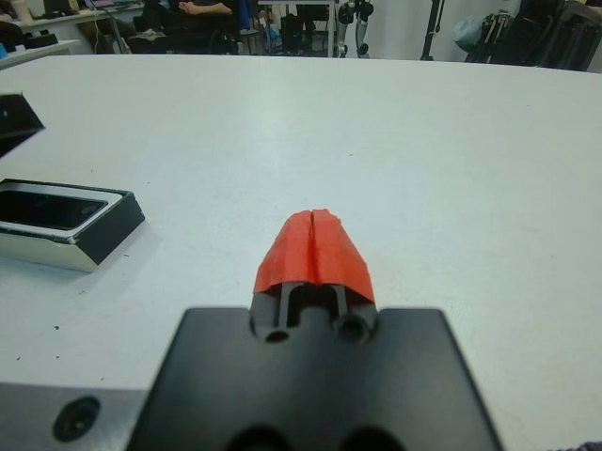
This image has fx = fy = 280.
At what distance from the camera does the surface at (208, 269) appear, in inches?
6.0
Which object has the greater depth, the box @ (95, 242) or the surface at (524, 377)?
box @ (95, 242)
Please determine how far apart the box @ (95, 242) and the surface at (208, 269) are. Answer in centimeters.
6.2
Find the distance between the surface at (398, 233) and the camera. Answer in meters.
0.172
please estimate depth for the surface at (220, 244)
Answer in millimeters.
166
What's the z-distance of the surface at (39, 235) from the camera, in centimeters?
14.0
